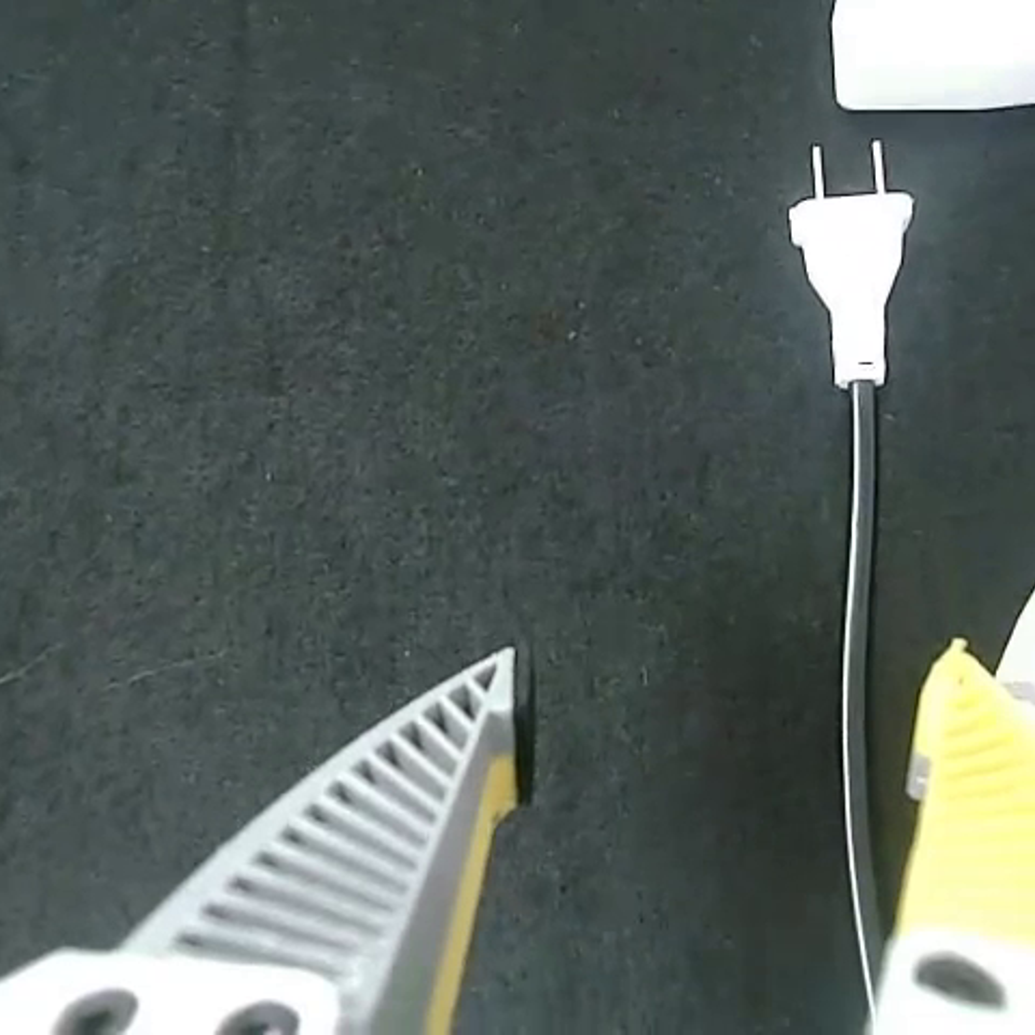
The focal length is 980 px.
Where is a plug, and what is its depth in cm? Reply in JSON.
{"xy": [850, 236], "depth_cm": 20.2}
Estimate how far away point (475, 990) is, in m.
0.17
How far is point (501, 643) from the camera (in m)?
0.19
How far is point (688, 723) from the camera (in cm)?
18.3
